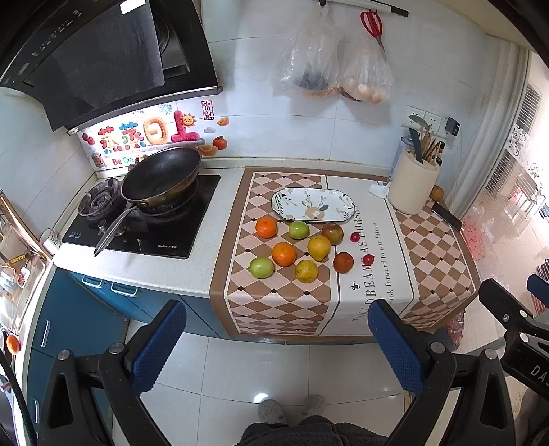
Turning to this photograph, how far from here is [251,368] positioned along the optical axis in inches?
39.82

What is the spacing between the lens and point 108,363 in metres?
0.051

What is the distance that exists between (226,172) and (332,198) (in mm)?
443

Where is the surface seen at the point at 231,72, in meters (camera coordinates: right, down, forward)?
(-0.145, -0.515, 0.615)

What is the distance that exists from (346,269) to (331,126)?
0.523 metres

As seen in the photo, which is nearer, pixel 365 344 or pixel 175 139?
pixel 175 139

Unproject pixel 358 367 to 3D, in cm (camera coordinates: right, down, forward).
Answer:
(48.0, 81.3, 98.3)

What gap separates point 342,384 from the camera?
3.032ft

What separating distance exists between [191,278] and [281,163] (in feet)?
1.866

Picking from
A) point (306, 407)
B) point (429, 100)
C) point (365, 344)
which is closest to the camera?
point (429, 100)

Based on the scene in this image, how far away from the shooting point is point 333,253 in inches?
23.82

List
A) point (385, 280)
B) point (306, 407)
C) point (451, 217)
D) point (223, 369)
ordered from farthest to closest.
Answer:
1. point (223, 369)
2. point (306, 407)
3. point (451, 217)
4. point (385, 280)

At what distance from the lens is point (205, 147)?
33.35 inches

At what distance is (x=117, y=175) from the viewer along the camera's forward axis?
94.5 centimetres

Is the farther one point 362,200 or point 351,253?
point 362,200

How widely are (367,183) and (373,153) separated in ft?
0.432

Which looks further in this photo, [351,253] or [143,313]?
[143,313]

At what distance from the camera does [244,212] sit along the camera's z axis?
2.352 ft

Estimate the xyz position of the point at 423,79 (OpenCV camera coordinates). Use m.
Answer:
(0.525, -0.526, 0.526)

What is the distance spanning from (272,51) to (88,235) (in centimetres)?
96.4

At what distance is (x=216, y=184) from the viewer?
2.711 ft

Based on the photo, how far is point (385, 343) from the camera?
0.084 m

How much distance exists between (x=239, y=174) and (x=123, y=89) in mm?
557
